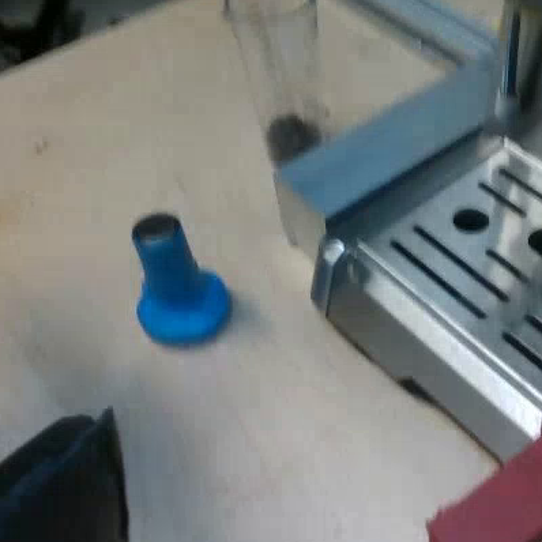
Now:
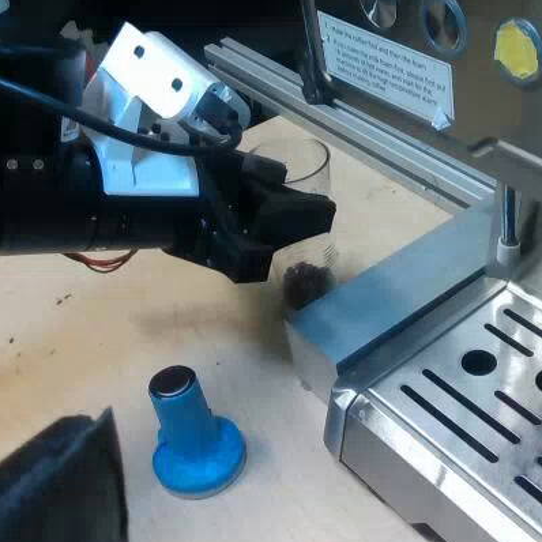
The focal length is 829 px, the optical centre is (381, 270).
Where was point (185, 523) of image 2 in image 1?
[168, 372]
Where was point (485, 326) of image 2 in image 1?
[479, 184]
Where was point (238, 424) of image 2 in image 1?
[224, 278]
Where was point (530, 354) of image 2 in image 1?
[523, 215]
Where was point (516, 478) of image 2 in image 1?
[504, 335]
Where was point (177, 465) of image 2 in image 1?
[162, 313]
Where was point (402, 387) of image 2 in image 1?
[391, 243]
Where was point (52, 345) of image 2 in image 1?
[30, 194]
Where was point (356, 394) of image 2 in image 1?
[344, 249]
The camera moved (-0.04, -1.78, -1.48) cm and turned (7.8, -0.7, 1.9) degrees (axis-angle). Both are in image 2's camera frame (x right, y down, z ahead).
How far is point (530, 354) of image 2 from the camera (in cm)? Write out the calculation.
Match in image 1: (523, 215)
Lens distortion: small
With the camera's turn undone = (523, 215) rotated by (-7.8, 0.7, -1.9) degrees = (533, 323)
Disparity in y = 323 - 354 = -31 px
Pixels from centre = 323 - 270 = 53 px
Depth = (focal length * move down - pixels from centre * move ahead) / disparity = (829 * (-1.78) - 53 * (-1.48)) / (-31) = (-1475.62 - (-78.44)) / (-31) = -1397.18 / (-31) = 45.1 cm
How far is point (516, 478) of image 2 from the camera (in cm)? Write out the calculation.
Match in image 1: (504, 335)
Lens distortion: small
With the camera's turn undone = (504, 335) rotated by (-7.8, 0.7, -1.9) degrees = (521, 446)
Disparity in y = 446 - 478 = -32 px
Pixels from centre = 446 - 270 = 176 px
Depth = (focal length * move down - pixels from centre * move ahead) / disparity = (829 * (-1.78) - 176 * (-1.48)) / (-32) = (-1475.62 - (-260.48)) / (-32) = -1215.14 / (-32) = 38.0 cm
